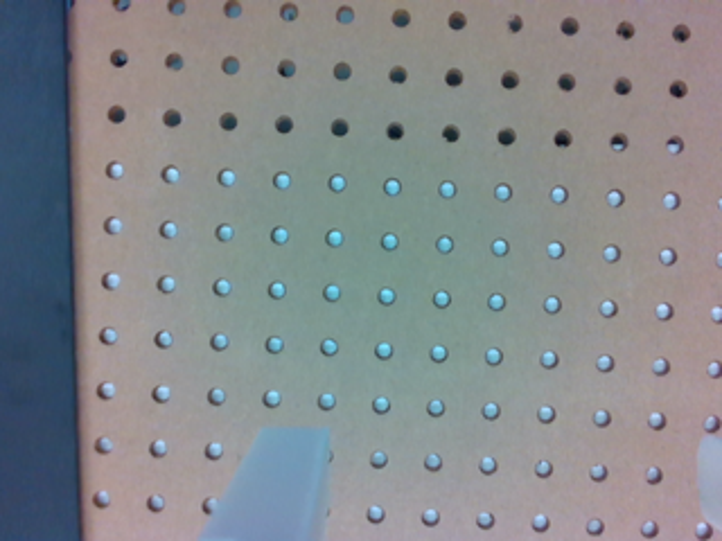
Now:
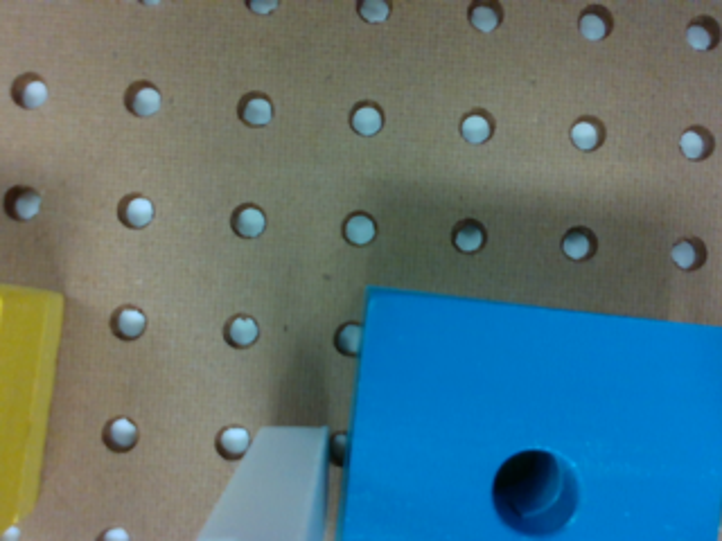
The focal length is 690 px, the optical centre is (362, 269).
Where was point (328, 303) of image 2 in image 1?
out of view
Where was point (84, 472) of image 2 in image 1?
out of view
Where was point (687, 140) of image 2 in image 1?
out of view
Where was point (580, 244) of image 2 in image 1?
out of view
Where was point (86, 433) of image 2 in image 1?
out of view
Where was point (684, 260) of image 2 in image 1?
out of view
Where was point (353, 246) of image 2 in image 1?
out of view
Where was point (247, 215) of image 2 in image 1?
out of view
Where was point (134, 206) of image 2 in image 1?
out of view
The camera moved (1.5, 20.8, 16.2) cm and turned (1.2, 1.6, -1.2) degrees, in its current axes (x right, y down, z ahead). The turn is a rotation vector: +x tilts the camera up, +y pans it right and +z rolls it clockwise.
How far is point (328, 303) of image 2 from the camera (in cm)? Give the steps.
Match in image 1: out of view, so can't triangulate
Estimated depth ~ 15.9 cm
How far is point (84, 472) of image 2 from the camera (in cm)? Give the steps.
Match in image 1: out of view, so can't triangulate
Estimated depth ~ 15.8 cm
